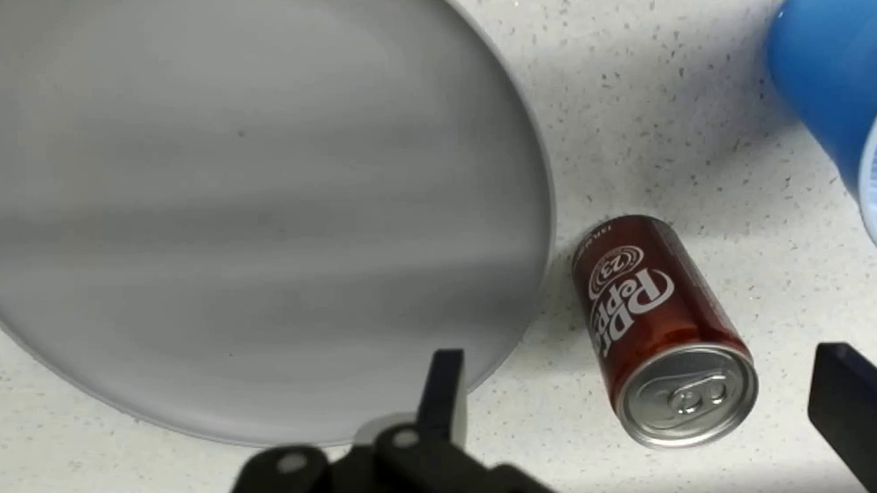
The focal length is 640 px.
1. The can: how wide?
5.3 centimetres
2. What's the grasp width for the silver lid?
5.4 centimetres
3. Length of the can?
11.0 centimetres
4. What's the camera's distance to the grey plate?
29.4 centimetres
